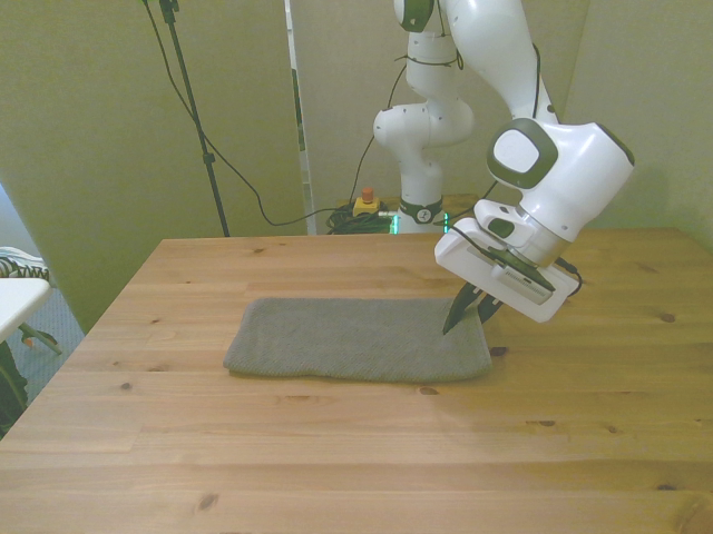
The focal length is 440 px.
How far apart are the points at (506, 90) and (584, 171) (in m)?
0.256
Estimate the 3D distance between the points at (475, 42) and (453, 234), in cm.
30.5
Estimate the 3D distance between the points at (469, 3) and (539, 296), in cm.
44.3
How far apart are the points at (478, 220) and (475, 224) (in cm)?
1.1
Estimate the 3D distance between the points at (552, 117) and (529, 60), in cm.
9.3
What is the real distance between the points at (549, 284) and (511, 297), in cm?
5.3
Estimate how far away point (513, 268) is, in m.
0.607
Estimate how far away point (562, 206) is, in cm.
54.1
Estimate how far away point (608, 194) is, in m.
0.528
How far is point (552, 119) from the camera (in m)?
0.678
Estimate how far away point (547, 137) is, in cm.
55.4
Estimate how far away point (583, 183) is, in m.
0.524
